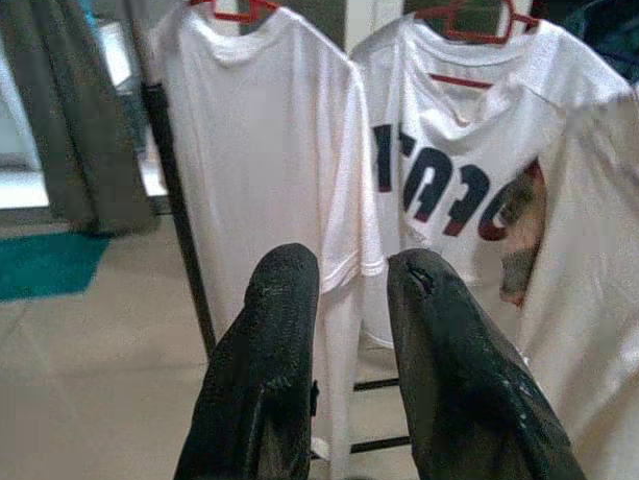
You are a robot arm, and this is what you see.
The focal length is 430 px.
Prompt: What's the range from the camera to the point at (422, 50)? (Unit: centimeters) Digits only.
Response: 55.8

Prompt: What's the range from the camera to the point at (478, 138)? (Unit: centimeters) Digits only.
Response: 55.2

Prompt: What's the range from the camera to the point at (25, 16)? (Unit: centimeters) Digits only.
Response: 109.8

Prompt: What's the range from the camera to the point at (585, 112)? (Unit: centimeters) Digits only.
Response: 47.3

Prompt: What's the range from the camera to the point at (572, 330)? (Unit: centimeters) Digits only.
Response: 54.8

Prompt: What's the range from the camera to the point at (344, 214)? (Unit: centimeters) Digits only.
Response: 46.0

